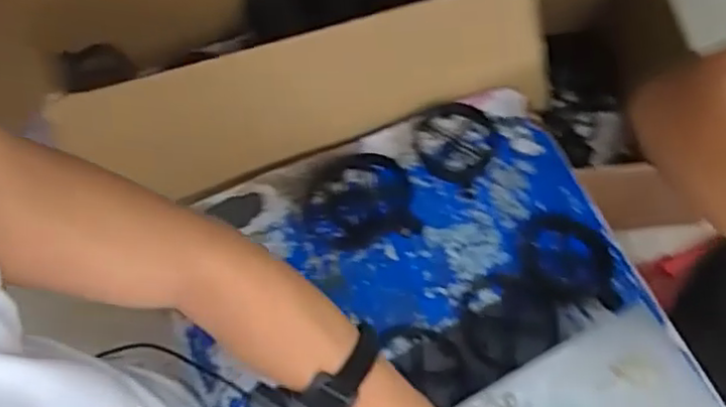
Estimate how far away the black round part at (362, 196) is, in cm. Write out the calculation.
Opposite edges: (302, 213), (410, 184)
True size ≈ 13.0 cm
Apparent size = √((410 - 302)² + (213 - 184)²) = 112 px
Focal length ≈ 670 px
Depth = focal length · true size / apparent size = 670 · 13.0 / 112 = 77.8 cm
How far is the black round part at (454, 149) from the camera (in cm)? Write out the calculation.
Opposite edges: (420, 114), (494, 154)
True size ≈ 10.4 cm
Apparent size = √((494 - 420)² + (154 - 114)²) = 84 px
Depth = focal length · true size / apparent size = 670 · 10.4 / 84 = 83.0 cm
